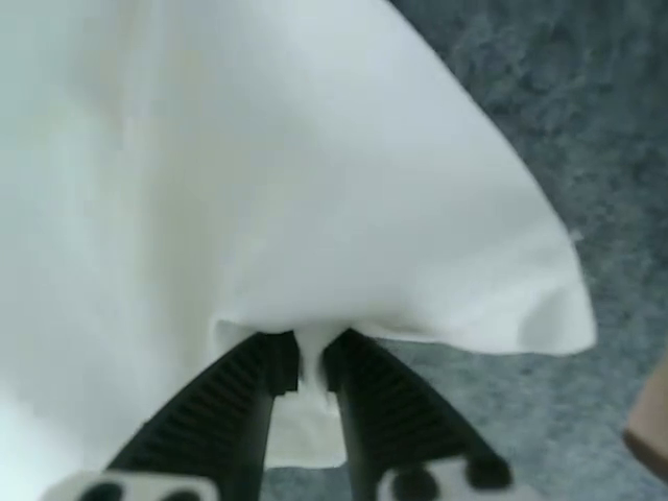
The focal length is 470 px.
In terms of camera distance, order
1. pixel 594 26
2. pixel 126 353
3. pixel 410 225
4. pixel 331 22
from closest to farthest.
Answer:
pixel 594 26 < pixel 331 22 < pixel 410 225 < pixel 126 353

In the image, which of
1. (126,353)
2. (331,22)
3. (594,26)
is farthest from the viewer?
(126,353)

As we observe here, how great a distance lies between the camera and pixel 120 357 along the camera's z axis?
15.6 cm

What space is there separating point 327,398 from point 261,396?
35mm

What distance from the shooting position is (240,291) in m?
0.141

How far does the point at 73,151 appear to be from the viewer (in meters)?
0.125

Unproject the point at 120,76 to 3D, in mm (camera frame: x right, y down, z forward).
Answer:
(-52, -43, 116)

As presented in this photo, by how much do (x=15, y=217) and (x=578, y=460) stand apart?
0.577ft

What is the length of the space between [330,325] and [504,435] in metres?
0.060

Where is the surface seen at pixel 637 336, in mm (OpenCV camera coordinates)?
(77, 21, 120)

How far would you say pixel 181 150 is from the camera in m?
0.124

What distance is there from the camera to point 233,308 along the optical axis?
14.4 centimetres

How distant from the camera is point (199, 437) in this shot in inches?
4.32

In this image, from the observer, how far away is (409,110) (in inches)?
4.52

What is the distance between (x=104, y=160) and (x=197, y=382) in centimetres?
6.4

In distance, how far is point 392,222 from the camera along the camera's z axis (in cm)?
12.9

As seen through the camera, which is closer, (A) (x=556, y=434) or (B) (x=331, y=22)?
(B) (x=331, y=22)

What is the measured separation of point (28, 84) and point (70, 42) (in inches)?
0.70

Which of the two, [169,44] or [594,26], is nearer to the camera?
[594,26]

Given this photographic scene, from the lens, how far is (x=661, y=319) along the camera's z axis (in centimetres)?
11.7

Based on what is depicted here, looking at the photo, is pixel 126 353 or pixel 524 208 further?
pixel 126 353

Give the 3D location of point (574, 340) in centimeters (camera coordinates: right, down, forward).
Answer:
(6.3, 2.3, 12.3)

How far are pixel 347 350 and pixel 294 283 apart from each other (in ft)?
0.089
